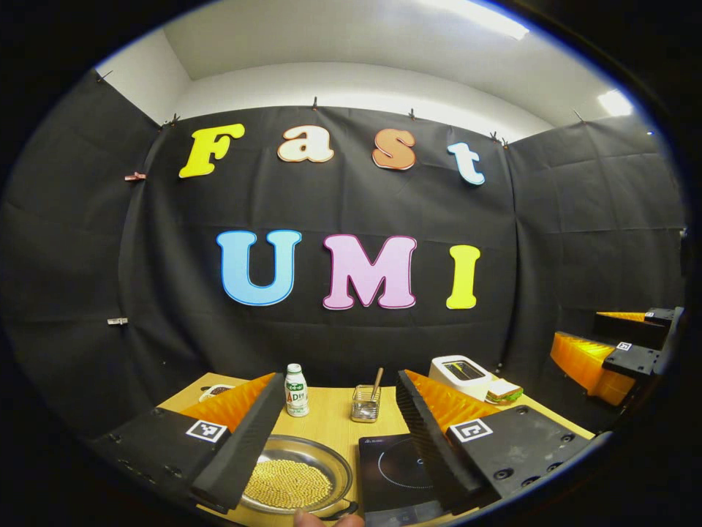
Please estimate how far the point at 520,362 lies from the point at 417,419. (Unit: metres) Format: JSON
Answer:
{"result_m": 1.075}
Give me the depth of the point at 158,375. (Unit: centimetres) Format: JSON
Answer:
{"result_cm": 65.9}
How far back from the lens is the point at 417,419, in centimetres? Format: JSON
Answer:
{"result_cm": 7.7}
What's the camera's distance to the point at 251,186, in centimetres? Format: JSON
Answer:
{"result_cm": 81.4}
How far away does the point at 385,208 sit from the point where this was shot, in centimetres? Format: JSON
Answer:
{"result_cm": 86.8}
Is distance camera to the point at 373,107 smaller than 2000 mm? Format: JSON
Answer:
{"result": true}
